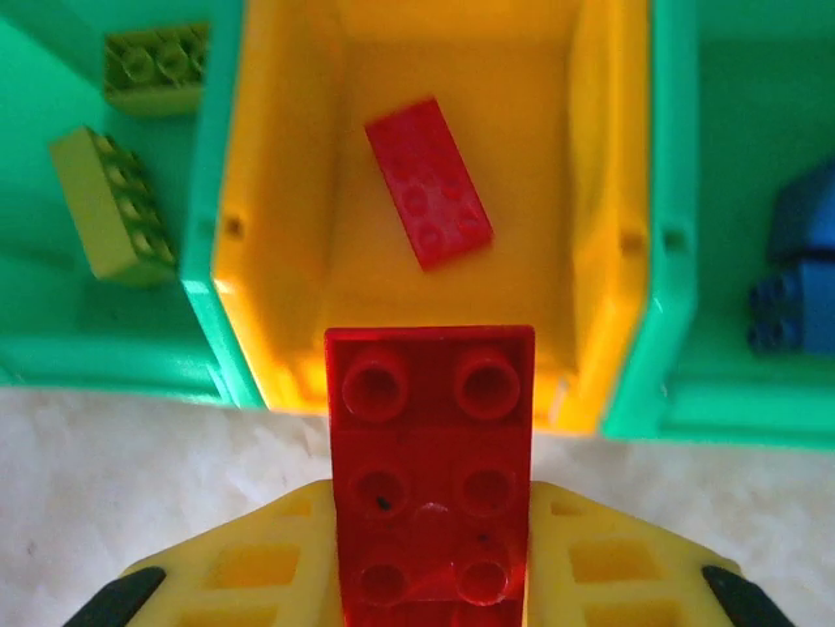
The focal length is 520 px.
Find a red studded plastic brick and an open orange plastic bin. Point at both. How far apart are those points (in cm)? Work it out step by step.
Red studded plastic brick: pixel (431, 444), depth ≈ 7.8 cm
Open orange plastic bin: pixel (594, 196), depth ≈ 16.1 cm
Difference across the image ≈ 7.8 cm
Depth difference = 16.1 - 7.8 = 8.3 cm
Total distance = √(difference across the image² + depth difference²) = √(7.8² + 8.3²) = 11.4 cm
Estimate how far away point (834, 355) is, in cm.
17.1
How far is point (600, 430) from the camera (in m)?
0.177
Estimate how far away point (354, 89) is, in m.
0.231
